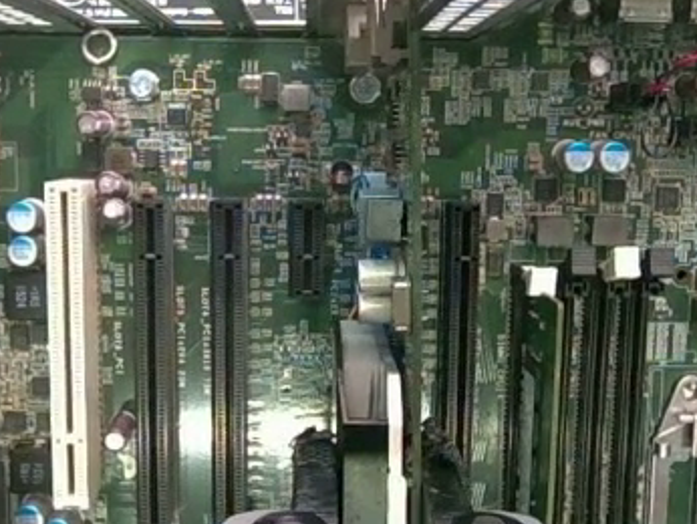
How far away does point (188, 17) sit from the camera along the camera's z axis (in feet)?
0.61

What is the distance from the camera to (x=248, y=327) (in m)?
0.22

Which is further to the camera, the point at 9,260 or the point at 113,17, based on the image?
the point at 9,260

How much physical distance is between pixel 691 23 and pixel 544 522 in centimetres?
14.0

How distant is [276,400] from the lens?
220 mm

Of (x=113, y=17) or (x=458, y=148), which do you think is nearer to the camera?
(x=113, y=17)

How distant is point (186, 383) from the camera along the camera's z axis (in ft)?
0.72

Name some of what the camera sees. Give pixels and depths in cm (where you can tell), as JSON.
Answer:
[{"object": "gpu", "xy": [373, 490]}, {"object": "motherboard", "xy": [695, 158], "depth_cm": 21.5}]

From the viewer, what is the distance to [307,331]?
21.8 cm

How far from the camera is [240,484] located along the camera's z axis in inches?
8.78

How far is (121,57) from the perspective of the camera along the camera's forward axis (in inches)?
8.03

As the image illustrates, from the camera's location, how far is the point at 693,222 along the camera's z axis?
0.22 meters

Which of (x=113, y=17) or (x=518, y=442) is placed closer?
(x=113, y=17)

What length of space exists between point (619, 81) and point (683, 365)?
0.265ft

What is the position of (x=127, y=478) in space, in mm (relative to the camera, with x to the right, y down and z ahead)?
(-61, 60, 221)

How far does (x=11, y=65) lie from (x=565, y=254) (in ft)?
0.51

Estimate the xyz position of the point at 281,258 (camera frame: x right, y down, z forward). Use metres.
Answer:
(-0.018, -0.001, 0.214)

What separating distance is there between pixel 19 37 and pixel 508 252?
142 mm
